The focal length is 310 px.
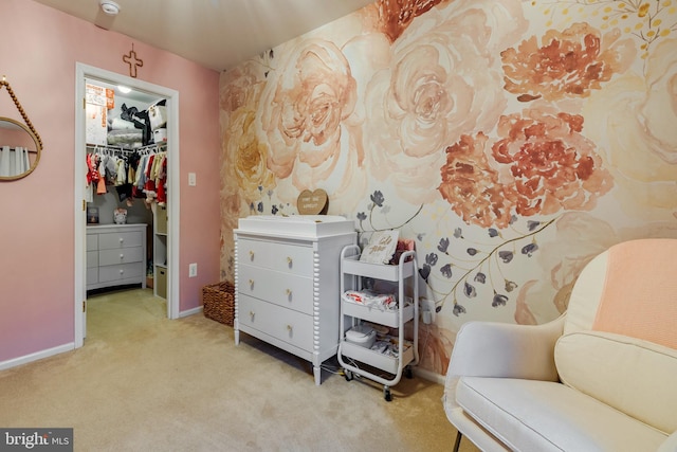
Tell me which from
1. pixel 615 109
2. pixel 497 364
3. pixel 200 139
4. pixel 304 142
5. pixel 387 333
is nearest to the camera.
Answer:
pixel 497 364

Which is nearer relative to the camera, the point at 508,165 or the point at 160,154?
the point at 508,165

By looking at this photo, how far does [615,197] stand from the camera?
1405 millimetres

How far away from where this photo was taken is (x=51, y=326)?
226 centimetres

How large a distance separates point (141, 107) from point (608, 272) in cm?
512

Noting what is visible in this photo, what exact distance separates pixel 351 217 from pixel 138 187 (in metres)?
2.77

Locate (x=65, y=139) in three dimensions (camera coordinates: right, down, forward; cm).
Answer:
(-200, -63, 230)

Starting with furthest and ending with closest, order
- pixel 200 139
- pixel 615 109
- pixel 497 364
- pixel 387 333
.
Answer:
pixel 200 139
pixel 387 333
pixel 615 109
pixel 497 364

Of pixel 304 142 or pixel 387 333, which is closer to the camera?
pixel 387 333

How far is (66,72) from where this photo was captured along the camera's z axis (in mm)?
2277

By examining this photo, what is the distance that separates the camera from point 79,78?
2.34m

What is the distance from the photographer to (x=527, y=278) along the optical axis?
1.63 m

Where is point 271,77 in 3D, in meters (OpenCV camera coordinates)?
(-0.60, -1.32, 2.80)

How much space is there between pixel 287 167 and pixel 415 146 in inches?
46.6

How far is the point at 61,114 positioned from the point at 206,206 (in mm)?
1289

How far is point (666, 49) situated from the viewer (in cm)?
129

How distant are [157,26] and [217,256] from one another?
81.3 inches

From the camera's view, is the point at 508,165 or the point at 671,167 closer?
the point at 671,167

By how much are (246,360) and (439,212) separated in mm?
1630

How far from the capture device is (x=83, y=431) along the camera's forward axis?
1.47m

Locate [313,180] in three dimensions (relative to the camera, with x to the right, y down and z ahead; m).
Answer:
(-0.20, -0.37, 2.54)

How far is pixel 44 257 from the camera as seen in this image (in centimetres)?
223

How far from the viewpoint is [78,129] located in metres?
2.35
